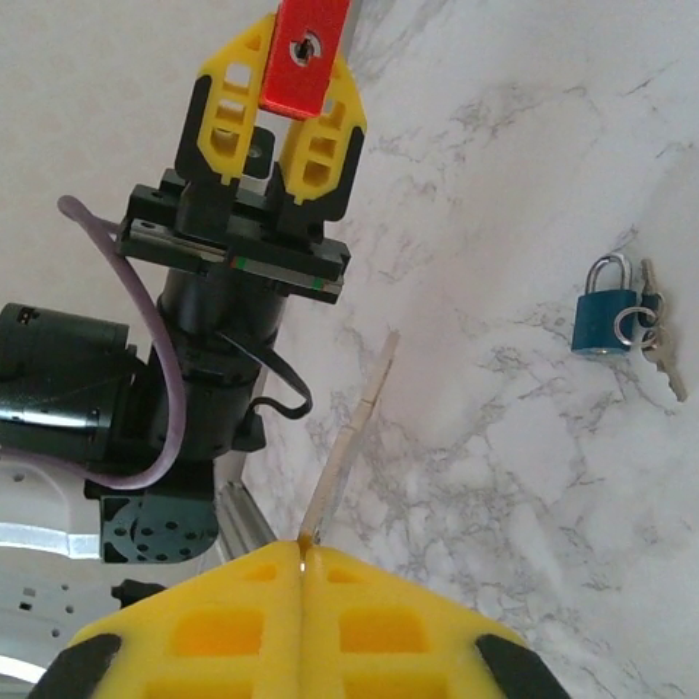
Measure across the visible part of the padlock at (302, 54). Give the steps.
Real size: about 2.0 cm
Edges: (272, 47), (332, 62)
Apparent size = sqrt((332 - 272)^2 + (62 - 47)^2) = 62 px
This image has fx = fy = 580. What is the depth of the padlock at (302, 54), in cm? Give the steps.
Distance from the camera = focal length * real size / apparent size = 580 * 2.0 / 62 = 18.7 cm
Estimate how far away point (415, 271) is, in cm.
40.5
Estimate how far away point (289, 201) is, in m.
0.228
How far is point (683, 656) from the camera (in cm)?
18.3
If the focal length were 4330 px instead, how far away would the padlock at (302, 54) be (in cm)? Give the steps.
Distance from the camera = focal length * real size / apparent size = 4330 * 2.0 / 62 = 139.7 cm
